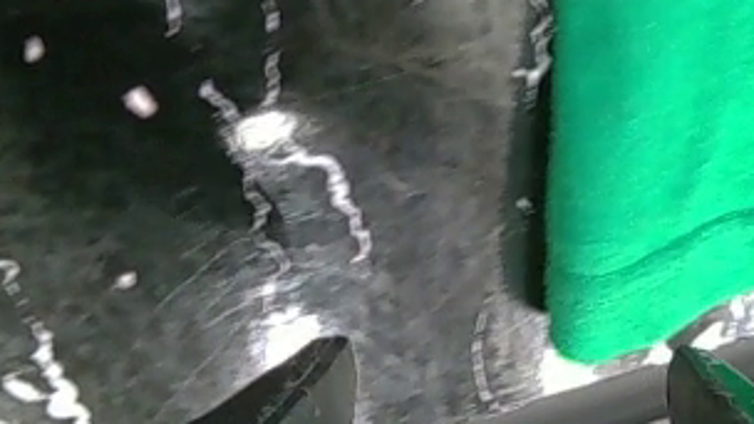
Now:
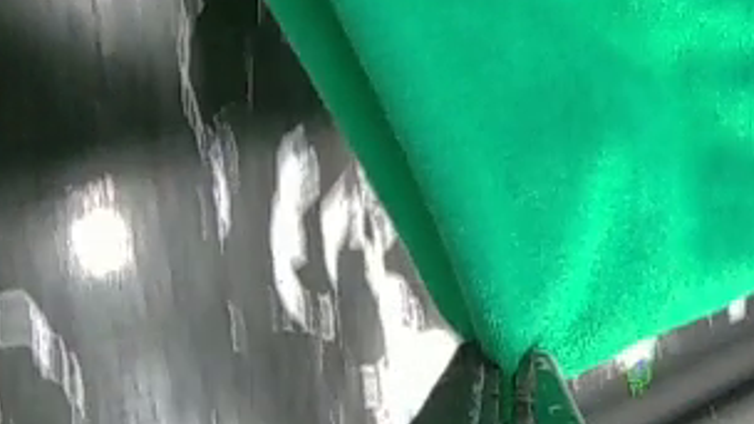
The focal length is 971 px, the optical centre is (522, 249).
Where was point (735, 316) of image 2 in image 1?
out of view
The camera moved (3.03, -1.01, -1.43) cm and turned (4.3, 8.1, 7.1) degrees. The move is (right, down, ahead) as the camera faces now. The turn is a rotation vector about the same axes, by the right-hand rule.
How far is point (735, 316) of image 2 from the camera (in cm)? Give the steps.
Same point in image 1: out of view, so can't triangulate
Depth by eye ≈ 29.8 cm
